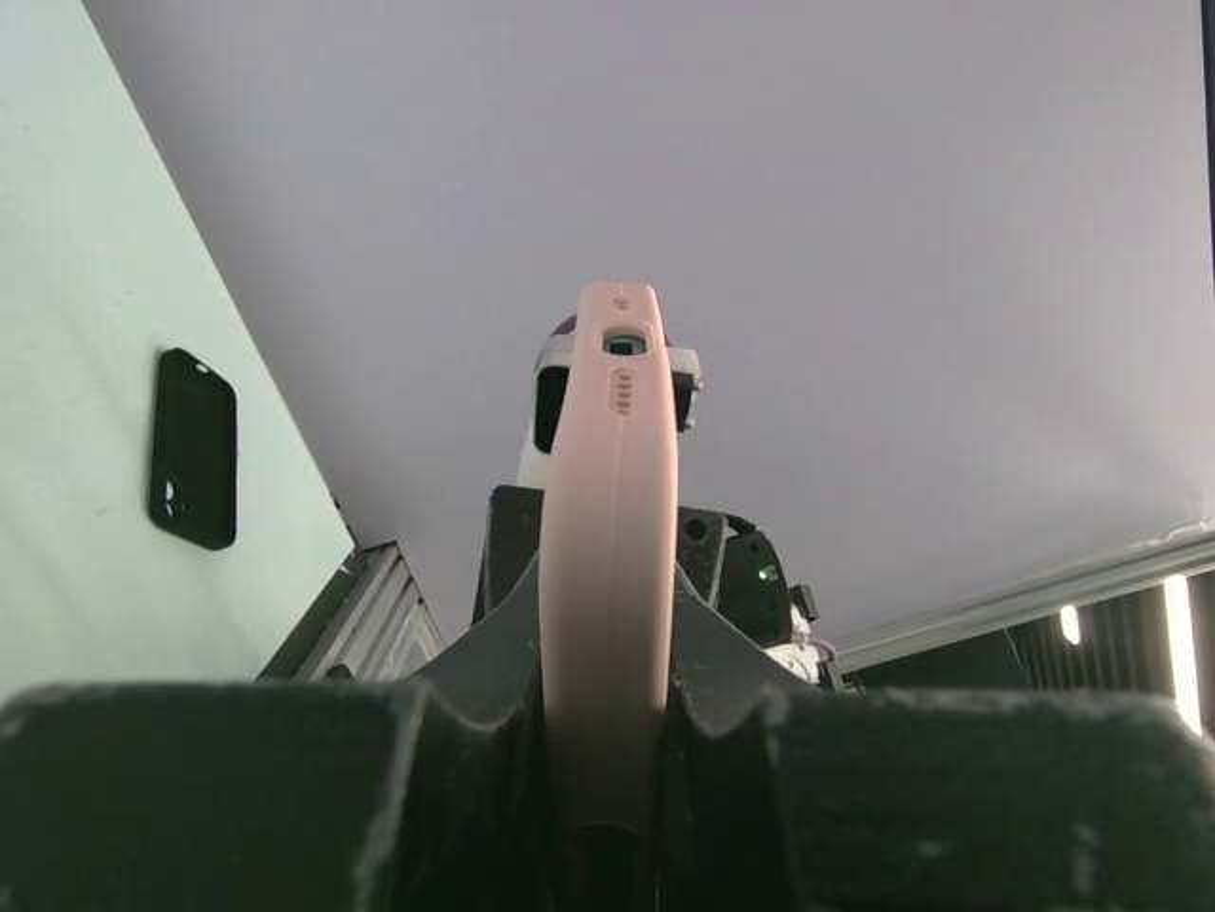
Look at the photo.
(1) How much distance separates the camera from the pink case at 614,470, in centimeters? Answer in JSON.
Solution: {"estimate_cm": 7.8}
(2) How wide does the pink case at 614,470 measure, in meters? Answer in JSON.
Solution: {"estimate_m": 0.014}
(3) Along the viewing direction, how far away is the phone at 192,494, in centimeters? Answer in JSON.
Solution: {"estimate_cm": 53.5}
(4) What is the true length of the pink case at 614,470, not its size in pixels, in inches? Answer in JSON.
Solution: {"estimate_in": 3.0}
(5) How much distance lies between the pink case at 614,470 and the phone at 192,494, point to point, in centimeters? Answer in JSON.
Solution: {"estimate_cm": 55.0}
